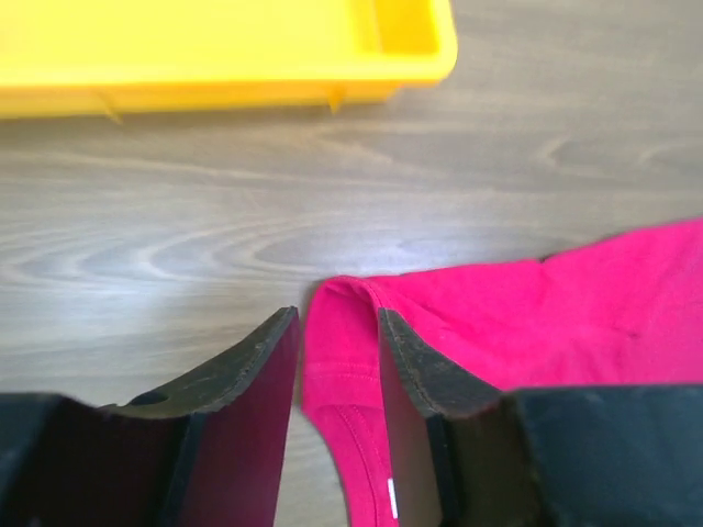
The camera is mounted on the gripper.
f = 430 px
hand lateral shift for the pink cloth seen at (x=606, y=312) (cm; count right as positive): 21
the pink cloth approach depth from the gripper tips (cm): 11
